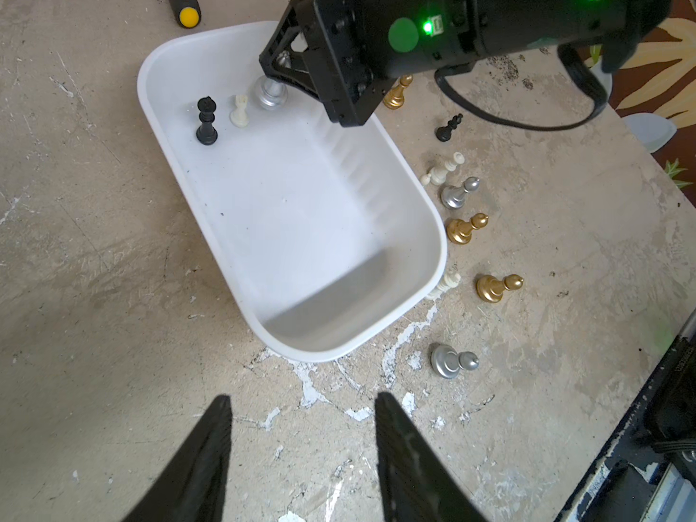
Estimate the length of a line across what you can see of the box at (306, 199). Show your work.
Actual size ≈ 24.4 cm
Opposite edges: (214, 29), (378, 333)
Apparent size = √((378 - 214)² + (333 - 29)²) = 345 px
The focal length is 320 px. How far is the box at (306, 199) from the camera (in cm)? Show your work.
Distance from the camera = focal length × actual size / apparent size = 320 × 24.4 / 345 = 22.6 cm
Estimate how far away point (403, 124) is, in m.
0.364
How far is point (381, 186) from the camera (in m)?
0.279
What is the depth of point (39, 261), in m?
0.225
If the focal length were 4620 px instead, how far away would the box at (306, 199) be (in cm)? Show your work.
Distance from the camera = focal length × actual size / apparent size = 4620 × 24.4 / 345 = 326.7 cm
